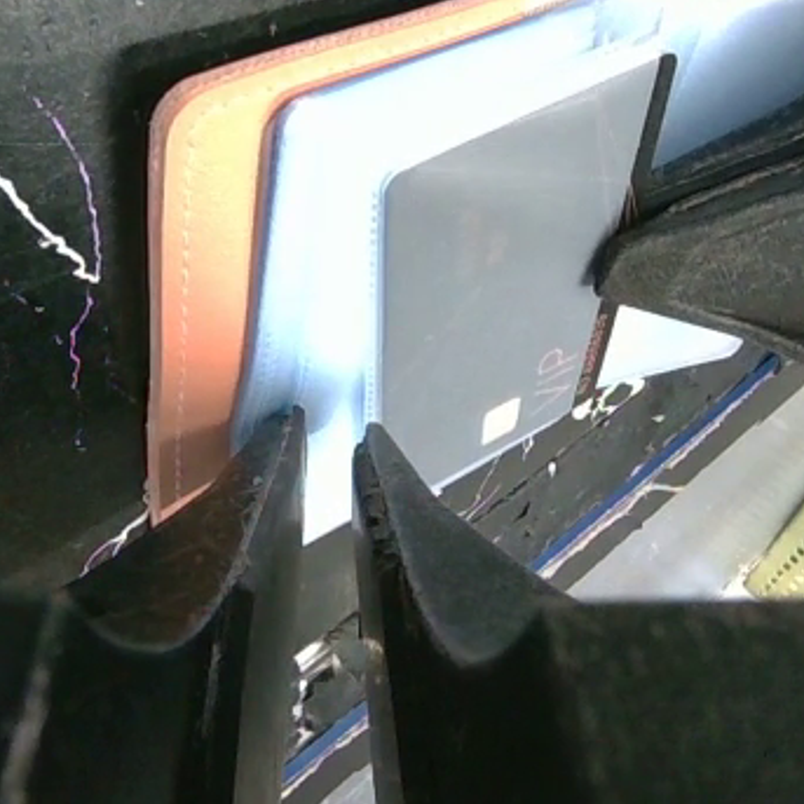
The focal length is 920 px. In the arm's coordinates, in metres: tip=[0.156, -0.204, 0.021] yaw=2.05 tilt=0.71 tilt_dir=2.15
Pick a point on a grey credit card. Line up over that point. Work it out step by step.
Grey credit card: at (495, 226)
Going straight down, the gripper lands at: (324, 430)
Gap right in the picture ≈ 0.030 m
Gap up in the picture ≈ 0.028 m
Picture right, in the arm's axes = (cos(yaw), sin(yaw)) = (cos(2.05), sin(2.05)) = (-0.461, 0.887)
Picture up, in the arm's axes = (-sin(yaw), cos(yaw)) = (-0.887, -0.461)
Move = gap right * picture right + gap up * picture up = 0.030 * (-0.461, 0.887) + 0.028 * (-0.887, -0.461) = (-0.039, 0.014) m
Target = tip + move = (0.156, -0.204) + (-0.039, 0.014) = (0.117, -0.190) m
Distance to move = sqrt((-0.039)^2 + 0.014^2) = 0.041 m
Lined up already (within 0.02 m)? 0.041 >= 0.02, so no
